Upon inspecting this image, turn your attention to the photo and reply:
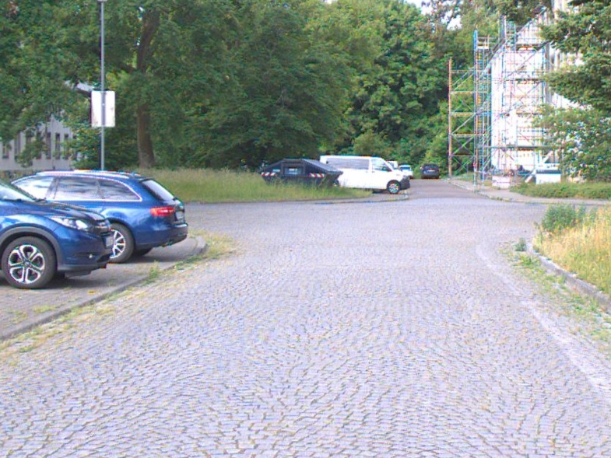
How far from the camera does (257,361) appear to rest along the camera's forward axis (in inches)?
392

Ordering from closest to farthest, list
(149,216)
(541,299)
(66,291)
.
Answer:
(541,299) → (66,291) → (149,216)

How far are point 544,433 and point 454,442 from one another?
2.27 feet

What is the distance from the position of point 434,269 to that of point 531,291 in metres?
3.25

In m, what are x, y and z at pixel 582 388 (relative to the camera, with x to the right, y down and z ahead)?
(2.01, 1.10, 9.04)

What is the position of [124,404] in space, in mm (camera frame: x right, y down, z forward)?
(-1153, 1072, 8254)

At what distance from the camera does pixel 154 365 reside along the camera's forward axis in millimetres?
9848

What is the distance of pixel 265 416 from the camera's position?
779 cm

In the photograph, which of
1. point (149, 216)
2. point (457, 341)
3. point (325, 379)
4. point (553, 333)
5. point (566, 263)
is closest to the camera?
point (325, 379)

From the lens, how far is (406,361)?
32.5ft

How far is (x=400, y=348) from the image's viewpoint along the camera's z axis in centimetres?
1061

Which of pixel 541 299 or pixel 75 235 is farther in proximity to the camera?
pixel 75 235

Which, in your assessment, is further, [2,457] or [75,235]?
[75,235]

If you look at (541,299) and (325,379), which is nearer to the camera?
(325,379)

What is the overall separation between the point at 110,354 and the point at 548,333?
4125 millimetres

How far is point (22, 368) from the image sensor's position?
401 inches

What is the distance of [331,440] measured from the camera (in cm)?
710

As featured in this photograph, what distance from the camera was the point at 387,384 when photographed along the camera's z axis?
887 centimetres

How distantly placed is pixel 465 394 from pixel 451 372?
0.85 meters

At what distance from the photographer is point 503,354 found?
34.8ft

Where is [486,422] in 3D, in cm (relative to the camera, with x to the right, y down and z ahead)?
(111, 113, 768)

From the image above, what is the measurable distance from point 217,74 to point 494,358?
61400 millimetres

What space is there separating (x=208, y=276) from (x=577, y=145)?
42.7 m
